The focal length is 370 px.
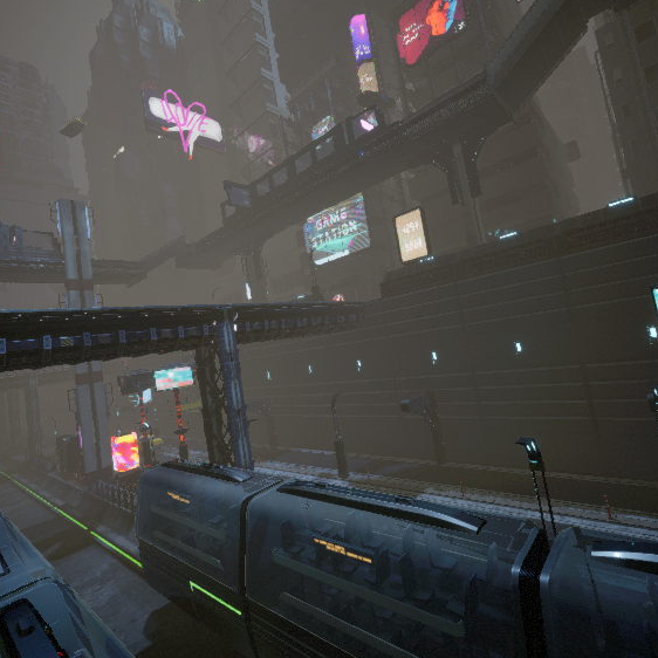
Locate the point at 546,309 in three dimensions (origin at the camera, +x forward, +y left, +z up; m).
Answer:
(21.41, -12.37, 1.15)

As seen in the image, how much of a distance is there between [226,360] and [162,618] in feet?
37.0

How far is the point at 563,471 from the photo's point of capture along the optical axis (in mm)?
21811

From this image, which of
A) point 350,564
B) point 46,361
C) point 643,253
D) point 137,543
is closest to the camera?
point 350,564

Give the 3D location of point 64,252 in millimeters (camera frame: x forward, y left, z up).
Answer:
(35402, 25298, 7409)

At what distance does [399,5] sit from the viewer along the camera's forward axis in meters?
36.6

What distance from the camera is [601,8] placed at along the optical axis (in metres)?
22.6

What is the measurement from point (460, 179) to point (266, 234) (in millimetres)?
23022

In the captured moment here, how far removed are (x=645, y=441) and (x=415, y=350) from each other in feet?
43.5

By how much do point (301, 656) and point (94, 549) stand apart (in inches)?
797

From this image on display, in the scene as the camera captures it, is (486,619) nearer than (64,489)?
Yes

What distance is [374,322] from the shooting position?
29.2 meters

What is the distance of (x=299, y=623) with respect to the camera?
33.3ft

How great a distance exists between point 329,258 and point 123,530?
32786 millimetres

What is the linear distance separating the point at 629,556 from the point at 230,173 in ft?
232

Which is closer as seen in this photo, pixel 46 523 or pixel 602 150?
pixel 46 523

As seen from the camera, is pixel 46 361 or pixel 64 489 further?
pixel 64 489

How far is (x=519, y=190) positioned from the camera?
32.5 meters

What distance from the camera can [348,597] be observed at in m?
11.4

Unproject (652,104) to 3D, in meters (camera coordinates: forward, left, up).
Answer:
(24.78, -21.85, 15.18)

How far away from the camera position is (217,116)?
6695 centimetres

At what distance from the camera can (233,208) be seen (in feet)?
215

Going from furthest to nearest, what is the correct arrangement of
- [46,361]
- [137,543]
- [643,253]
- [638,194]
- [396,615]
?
[638,194] → [137,543] → [643,253] → [46,361] → [396,615]
